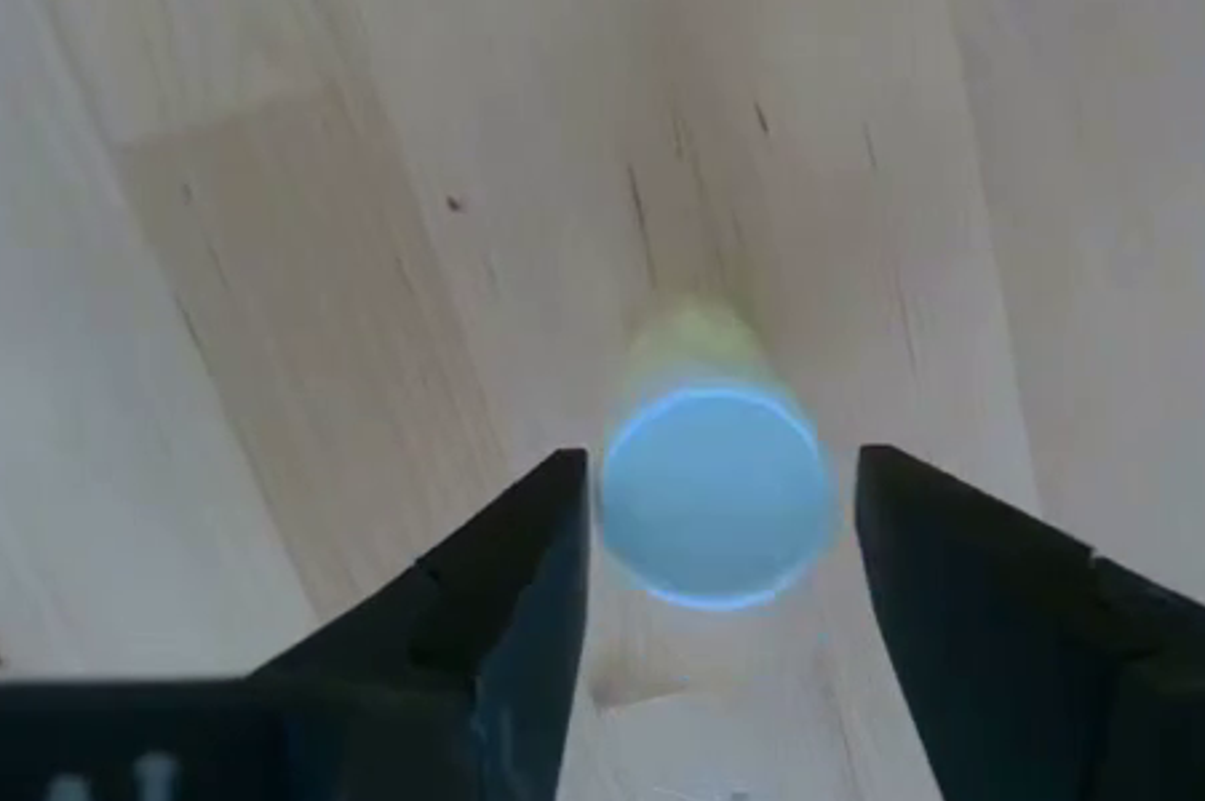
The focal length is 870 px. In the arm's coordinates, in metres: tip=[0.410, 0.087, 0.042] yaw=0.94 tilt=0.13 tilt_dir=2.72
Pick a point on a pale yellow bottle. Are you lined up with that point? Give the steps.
Pale yellow bottle: at (714, 468)
Spot straight below the gripper: (728, 483)
Error right in the image ≈ -0.002 m
Error up in the image ≈ 0.005 m
Image right, in the arm's axes = (cos(yaw), sin(yaw)) = (cos(0.94), sin(0.94)) = (0.590, 0.808)
Image up, in the arm's axes = (-sin(yaw), cos(yaw)) = (-0.808, 0.590)
Move = error right × image right + error up × image up = -0.002 × (0.590, 0.808) + 0.005 × (-0.808, 0.590) = (-0.005, 0.001) m
Goal = tip + move = (0.410, 0.087) + (-0.005, 0.001) = (0.405, 0.088) m
Distance to move = √((-0.005)² + 0.001²) = 0.005 m
Lined up (within 0.02 m)? 0.005 < 0.02, so yes
